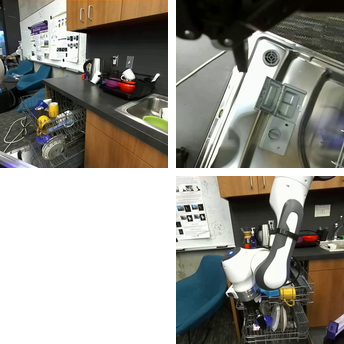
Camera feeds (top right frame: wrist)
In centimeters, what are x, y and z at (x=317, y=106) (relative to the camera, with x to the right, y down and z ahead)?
(11.5, 4.4, 43.1)

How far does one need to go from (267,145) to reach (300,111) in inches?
3.66

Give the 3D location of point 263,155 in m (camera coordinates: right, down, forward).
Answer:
(0.006, 0.141, 0.423)

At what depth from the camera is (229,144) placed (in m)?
0.42

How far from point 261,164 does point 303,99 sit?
15.3cm

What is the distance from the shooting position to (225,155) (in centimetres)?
41.9

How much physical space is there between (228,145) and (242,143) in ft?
0.09

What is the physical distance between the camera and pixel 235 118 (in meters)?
0.42

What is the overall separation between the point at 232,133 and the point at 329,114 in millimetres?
195

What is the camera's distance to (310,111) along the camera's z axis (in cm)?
43.0

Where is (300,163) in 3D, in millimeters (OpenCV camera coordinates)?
(80, 157, 424)

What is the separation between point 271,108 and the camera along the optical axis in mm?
419

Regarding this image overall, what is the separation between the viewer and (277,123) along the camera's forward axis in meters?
0.42

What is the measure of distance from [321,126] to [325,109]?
35mm

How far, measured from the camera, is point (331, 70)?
1.394ft

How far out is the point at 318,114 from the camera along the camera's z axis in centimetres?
43.2

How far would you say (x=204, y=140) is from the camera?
0.41 m

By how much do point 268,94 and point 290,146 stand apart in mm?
112
